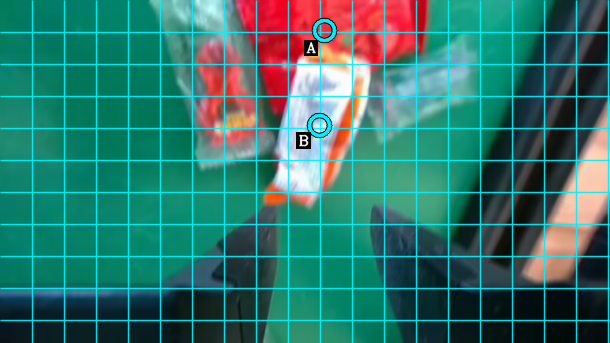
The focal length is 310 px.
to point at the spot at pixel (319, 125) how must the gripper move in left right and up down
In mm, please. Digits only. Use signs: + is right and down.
[-2, -23]
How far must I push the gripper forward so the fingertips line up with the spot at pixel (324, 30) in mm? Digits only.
60
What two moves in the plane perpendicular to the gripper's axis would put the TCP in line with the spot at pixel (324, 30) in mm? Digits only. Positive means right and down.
[0, -65]
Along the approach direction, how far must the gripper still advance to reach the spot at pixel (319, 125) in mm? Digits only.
52
